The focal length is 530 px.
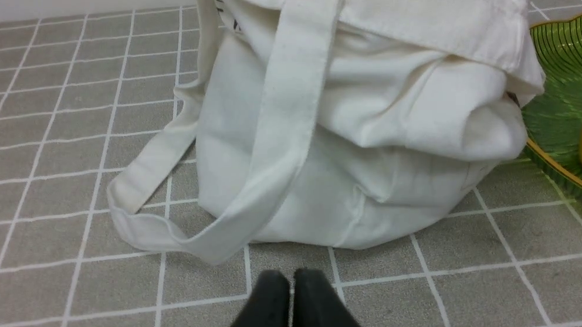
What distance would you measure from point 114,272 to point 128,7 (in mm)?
347

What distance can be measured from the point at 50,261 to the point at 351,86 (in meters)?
0.204

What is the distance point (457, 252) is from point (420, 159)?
8.3 centimetres

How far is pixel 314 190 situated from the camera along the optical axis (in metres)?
0.257

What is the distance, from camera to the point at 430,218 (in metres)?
0.276

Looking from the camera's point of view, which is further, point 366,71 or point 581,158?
point 581,158

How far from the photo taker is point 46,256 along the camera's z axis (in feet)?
0.998

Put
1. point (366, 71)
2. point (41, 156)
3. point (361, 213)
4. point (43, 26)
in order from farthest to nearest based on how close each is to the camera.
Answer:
point (43, 26) → point (41, 156) → point (361, 213) → point (366, 71)

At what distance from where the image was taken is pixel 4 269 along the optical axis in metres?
0.298

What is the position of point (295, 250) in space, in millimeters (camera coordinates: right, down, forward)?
(3, 50, 299)

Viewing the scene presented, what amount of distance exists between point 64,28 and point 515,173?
431mm

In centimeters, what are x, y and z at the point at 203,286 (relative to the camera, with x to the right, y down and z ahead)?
(-4.7, 6.7, 28.3)

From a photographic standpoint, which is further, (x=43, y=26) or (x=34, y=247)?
(x=43, y=26)

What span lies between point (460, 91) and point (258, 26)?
0.273ft

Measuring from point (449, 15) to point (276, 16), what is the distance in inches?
2.63

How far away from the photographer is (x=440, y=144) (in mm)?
210

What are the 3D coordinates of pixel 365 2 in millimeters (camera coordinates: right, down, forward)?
(27, -60, 198)

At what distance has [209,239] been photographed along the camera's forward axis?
0.232m

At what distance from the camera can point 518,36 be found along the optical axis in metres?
0.212

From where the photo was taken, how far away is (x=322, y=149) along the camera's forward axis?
24.8 centimetres

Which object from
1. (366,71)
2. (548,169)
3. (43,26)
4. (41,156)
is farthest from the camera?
(43,26)

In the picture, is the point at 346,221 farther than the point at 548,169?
No

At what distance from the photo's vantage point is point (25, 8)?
0.539 metres
